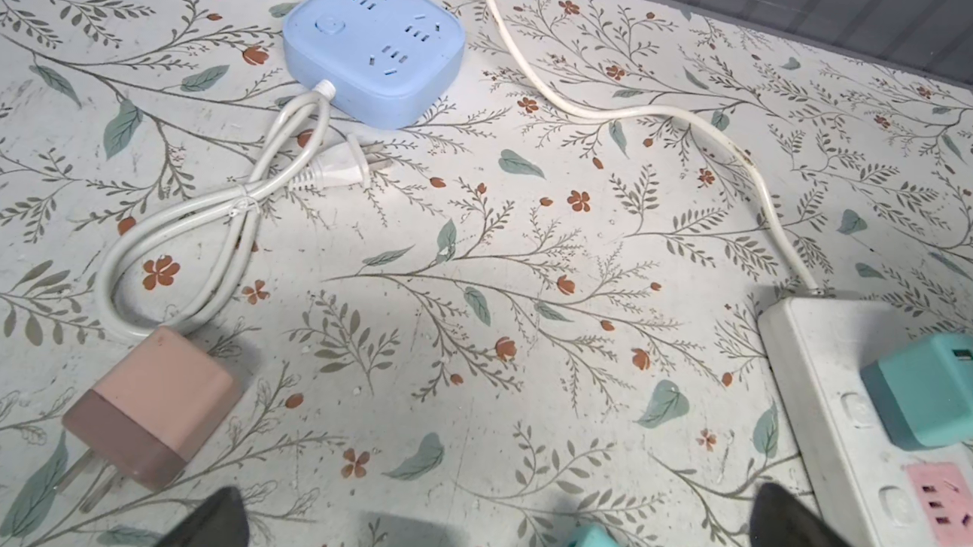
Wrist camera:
<question>Which way, left or right in the camera's view, would the blue cube socket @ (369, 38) move if kicked on the side turned toward the teal plug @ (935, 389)?
(A) right (B) left</question>
<answer>B</answer>
<question>To switch this shot from landscape to portrait, suppose you rotate it a quarter turn to the left, counterclockwise. Would the teal plug then sit above or below the blue cube socket?
(A) below (B) above</question>
<answer>B</answer>
<question>If you convert top-origin pixel y to y-up coordinates using y' = height - y, which has the smaller y', the blue cube socket or the teal plug?
(A) the teal plug (B) the blue cube socket</question>
<answer>A</answer>
